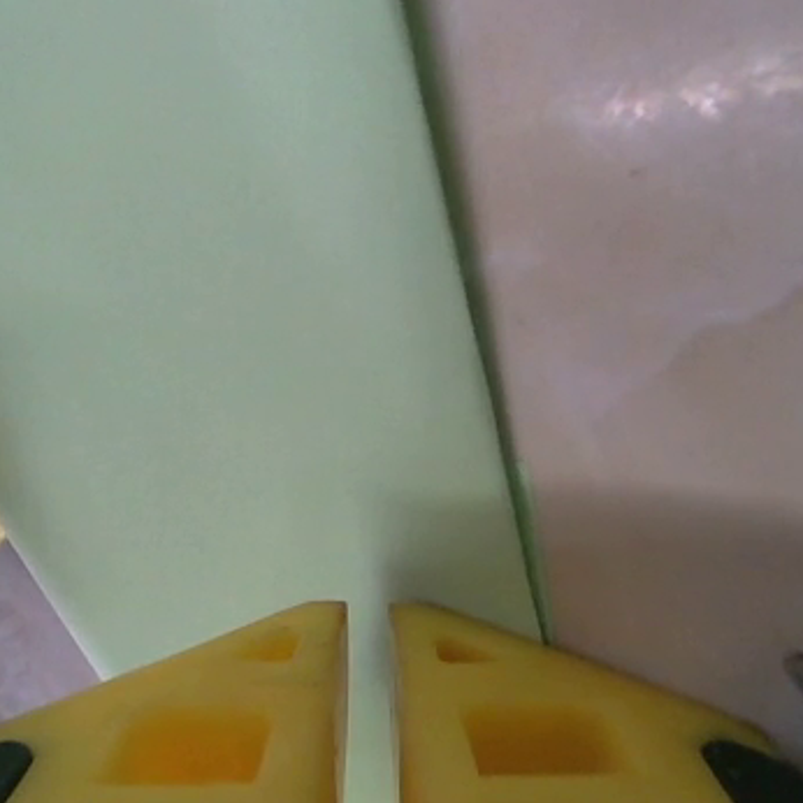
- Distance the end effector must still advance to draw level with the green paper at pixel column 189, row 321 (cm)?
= 2.4
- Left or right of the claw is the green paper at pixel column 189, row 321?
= left
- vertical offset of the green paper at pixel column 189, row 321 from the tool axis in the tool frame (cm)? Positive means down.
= -2.5
